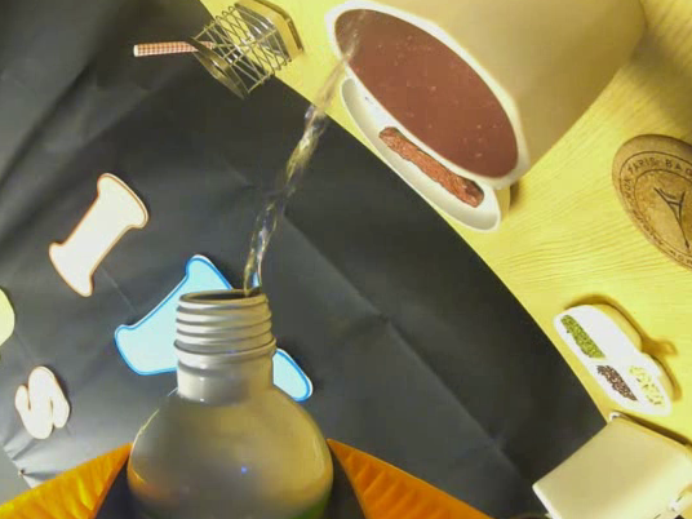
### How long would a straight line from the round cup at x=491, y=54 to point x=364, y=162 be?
60.8 centimetres

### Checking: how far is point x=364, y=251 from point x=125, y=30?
75.6 centimetres

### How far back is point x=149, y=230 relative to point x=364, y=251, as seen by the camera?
10.8 centimetres

